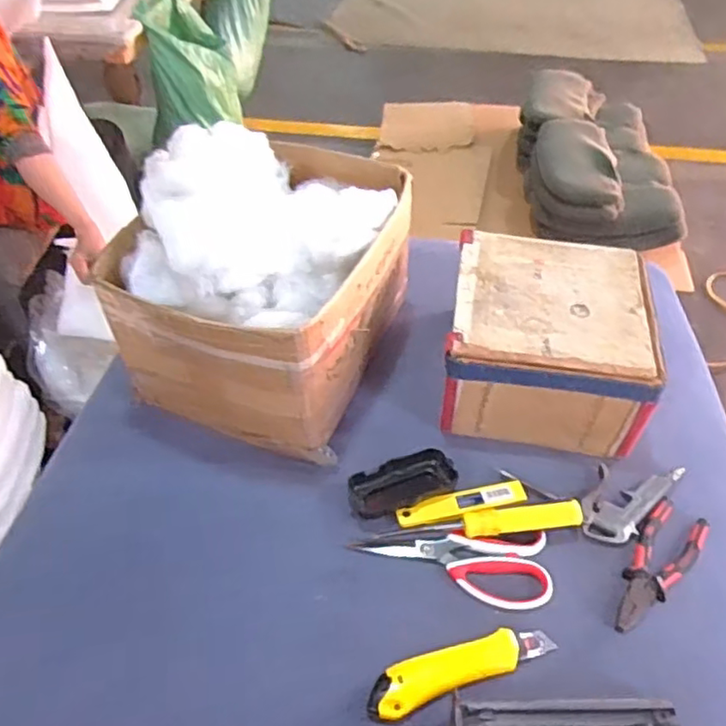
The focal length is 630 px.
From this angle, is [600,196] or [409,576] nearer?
[409,576]

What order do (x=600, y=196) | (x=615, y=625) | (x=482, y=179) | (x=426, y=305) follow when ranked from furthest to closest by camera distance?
(x=482, y=179)
(x=600, y=196)
(x=426, y=305)
(x=615, y=625)

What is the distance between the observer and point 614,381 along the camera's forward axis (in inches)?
23.63

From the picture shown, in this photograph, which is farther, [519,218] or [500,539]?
[519,218]

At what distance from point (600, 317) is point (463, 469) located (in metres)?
0.217

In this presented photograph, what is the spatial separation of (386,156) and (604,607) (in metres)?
2.174

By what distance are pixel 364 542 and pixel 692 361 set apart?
1.572 ft

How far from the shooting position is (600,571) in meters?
0.594

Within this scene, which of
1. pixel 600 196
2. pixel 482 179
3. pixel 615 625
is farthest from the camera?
pixel 482 179

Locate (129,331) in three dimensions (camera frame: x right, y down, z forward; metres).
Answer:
(-0.235, -0.031, 0.630)

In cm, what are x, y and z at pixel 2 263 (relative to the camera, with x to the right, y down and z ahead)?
(-78.3, -21.5, 136.2)

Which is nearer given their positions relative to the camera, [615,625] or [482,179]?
[615,625]

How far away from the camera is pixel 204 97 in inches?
71.95

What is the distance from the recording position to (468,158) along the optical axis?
2400 mm

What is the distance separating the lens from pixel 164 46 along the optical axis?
170.6 centimetres

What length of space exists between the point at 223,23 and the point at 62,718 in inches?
96.01

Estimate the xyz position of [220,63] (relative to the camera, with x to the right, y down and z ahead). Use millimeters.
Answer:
(-414, -871, 1828)

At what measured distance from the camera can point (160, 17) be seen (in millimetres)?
1801

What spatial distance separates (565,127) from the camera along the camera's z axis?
1984 millimetres

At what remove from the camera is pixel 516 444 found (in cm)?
69.5

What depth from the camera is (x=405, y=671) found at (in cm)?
52.3

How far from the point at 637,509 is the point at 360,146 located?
2.363m

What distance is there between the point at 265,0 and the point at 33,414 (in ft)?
6.159
